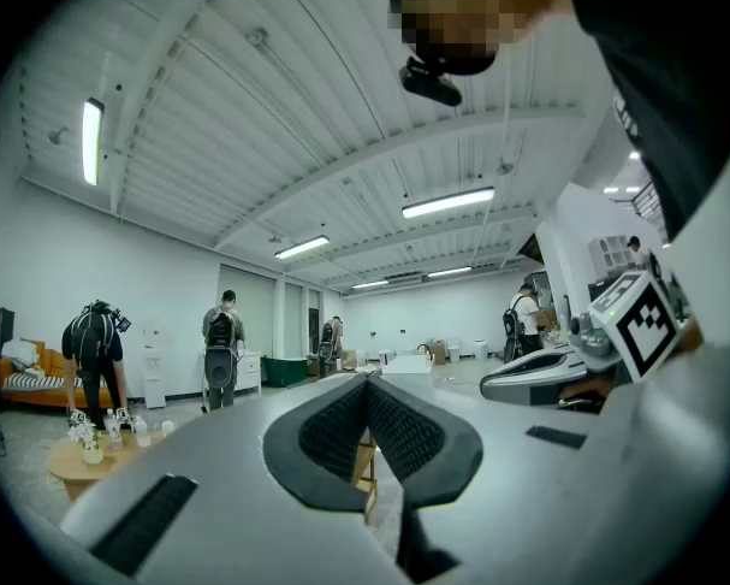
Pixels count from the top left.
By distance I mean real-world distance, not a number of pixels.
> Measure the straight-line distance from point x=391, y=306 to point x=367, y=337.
1.27 metres
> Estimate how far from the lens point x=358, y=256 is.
4.16 metres
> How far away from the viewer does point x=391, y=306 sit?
5.62 metres
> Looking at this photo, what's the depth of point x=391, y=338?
5.49 metres
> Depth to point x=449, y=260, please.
4.29 metres
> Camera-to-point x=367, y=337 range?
5.74 metres
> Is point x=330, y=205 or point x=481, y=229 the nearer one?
point x=330, y=205
